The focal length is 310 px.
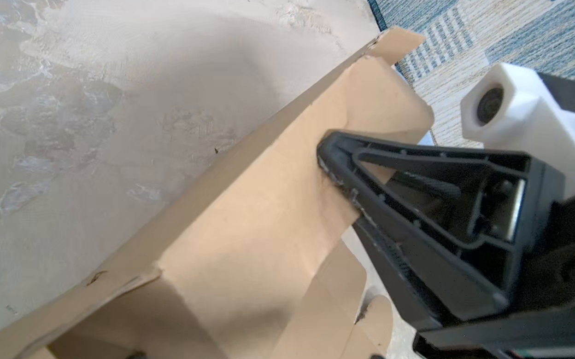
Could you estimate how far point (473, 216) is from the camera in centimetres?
12.2

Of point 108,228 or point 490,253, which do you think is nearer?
point 490,253

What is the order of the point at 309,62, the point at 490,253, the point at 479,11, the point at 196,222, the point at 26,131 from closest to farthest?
1. the point at 196,222
2. the point at 490,253
3. the point at 26,131
4. the point at 309,62
5. the point at 479,11

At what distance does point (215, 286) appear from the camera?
0.287 feet

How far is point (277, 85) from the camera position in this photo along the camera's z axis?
0.354 meters

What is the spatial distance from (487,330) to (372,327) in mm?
238

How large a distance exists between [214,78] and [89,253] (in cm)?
18.7

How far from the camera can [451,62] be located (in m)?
0.549

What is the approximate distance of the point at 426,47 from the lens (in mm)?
572

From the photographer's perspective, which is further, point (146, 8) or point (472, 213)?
point (146, 8)

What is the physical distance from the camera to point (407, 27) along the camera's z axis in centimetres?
59.0

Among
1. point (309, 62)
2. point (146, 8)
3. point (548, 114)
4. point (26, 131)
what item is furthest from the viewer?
point (309, 62)

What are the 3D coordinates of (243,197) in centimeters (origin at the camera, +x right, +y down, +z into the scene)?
(-1.5, 0.6, 10.3)

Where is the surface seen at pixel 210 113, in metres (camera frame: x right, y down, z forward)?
(-0.073, -0.057, 0.285)

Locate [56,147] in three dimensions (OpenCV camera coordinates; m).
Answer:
(-0.158, -0.020, 0.197)

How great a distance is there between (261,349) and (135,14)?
0.286 meters

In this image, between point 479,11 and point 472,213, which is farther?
point 479,11

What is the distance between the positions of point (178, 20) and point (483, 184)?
0.943 ft

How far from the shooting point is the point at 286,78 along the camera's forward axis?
1.207ft

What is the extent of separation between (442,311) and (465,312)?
0.67 inches

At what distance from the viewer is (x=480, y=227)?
12.2 centimetres

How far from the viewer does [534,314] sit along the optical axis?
0.093 metres
